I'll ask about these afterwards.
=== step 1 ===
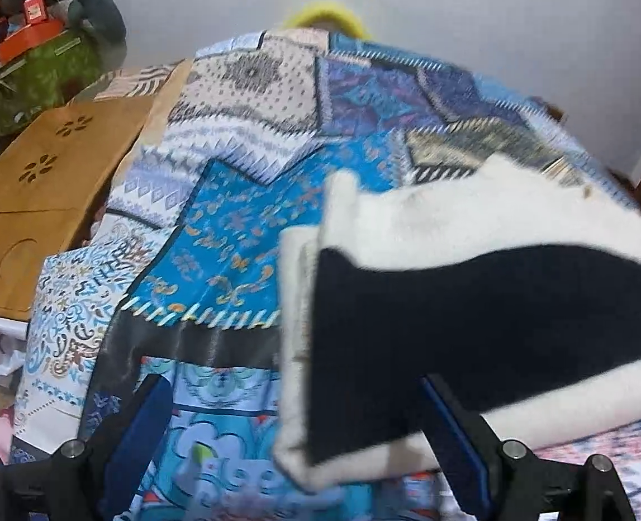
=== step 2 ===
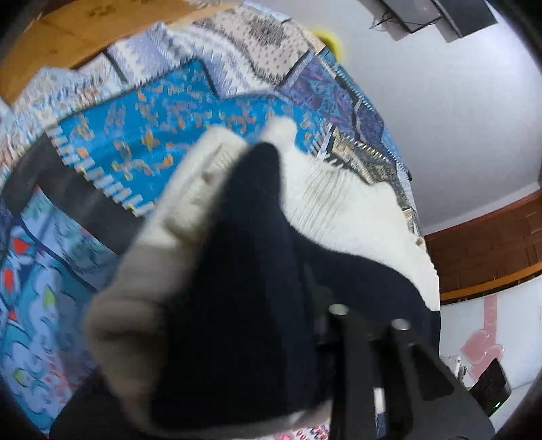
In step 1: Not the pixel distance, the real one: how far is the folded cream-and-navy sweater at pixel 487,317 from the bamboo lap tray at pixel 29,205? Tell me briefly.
~542 millimetres
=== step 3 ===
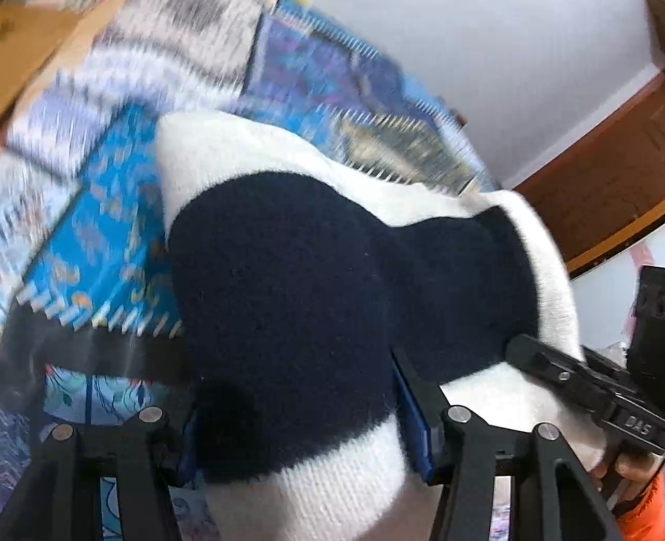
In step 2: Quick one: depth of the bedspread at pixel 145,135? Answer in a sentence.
Its depth is about 122 millimetres.
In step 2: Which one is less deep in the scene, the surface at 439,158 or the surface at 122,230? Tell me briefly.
the surface at 122,230
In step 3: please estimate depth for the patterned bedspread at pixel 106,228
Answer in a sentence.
Its depth is about 170 millimetres.
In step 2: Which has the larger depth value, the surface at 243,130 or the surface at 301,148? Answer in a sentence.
The surface at 301,148 lies farther out.
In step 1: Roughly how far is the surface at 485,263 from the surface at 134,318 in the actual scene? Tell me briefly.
roughly 241 millimetres
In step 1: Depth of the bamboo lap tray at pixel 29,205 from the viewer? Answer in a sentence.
The camera is 351 millimetres from the bamboo lap tray at pixel 29,205.
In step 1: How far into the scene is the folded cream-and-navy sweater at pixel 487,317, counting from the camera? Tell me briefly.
Somewhere near 171 millimetres.
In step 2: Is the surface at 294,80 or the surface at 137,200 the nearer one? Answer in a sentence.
The surface at 137,200 sits closer.
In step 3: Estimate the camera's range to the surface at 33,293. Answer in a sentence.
Its depth is about 117 millimetres.
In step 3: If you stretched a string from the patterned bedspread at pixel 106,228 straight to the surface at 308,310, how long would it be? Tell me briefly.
~162 millimetres
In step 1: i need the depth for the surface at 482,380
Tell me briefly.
Around 146 millimetres.
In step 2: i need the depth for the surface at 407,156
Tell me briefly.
Roughly 1374 millimetres.
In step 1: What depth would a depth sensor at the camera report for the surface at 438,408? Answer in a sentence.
The surface at 438,408 sits about 91 millimetres away.
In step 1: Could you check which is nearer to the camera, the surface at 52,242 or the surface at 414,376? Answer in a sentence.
The surface at 414,376 is nearer the lens.
